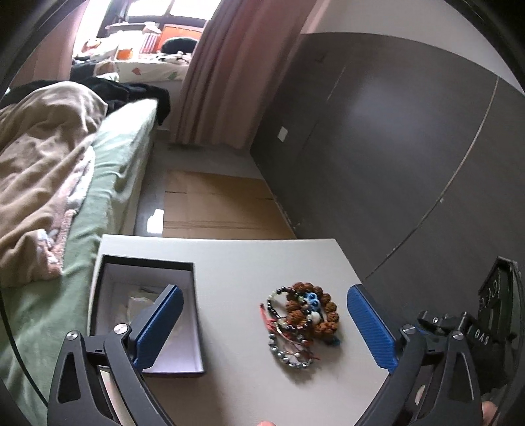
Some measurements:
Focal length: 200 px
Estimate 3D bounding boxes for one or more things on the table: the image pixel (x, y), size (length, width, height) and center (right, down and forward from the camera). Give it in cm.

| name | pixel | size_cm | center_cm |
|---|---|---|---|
| beaded bracelet | [312, 315] | [11.1, 10.9, 2.7] | [5.7, 14.1, 22.9] |

